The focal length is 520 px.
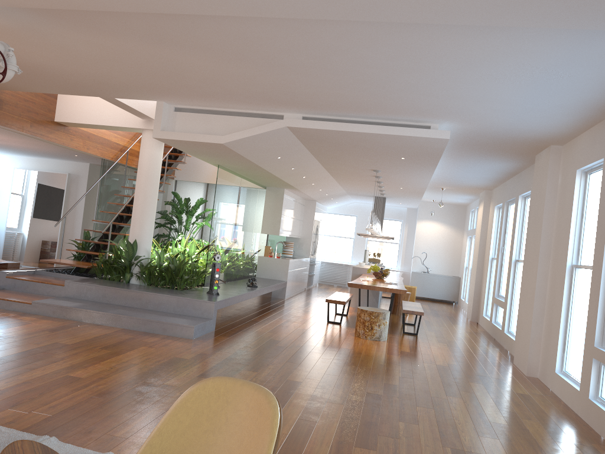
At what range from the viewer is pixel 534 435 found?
399 cm

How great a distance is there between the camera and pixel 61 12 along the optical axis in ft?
12.5

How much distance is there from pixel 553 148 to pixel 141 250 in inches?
218

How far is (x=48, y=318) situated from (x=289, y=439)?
407 cm

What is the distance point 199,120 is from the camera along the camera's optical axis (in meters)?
6.28

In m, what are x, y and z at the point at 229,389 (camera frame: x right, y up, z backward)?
(-0.27, -0.60, -1.93)

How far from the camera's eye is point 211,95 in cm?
568

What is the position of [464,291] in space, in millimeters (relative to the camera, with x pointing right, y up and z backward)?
(4210, -1685, -13650)

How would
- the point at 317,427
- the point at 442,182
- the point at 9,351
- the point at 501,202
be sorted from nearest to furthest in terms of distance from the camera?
the point at 317,427
the point at 9,351
the point at 501,202
the point at 442,182

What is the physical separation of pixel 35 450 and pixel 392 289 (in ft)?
21.1

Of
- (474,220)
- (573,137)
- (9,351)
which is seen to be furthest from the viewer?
(474,220)

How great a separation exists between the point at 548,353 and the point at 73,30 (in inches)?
221

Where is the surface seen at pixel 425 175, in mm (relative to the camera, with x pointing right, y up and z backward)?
(1986, 834, -8449)

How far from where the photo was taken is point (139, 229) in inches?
293

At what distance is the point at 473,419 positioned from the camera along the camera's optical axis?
4.21 metres

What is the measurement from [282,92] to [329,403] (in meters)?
2.97

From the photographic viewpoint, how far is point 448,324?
32.3 ft

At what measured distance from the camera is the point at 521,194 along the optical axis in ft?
26.2

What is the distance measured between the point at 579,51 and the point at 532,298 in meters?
3.56

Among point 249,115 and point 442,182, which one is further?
point 442,182

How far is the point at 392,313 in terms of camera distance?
10398mm

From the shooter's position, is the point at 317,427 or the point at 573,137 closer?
the point at 317,427

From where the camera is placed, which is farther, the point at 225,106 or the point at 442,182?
the point at 442,182
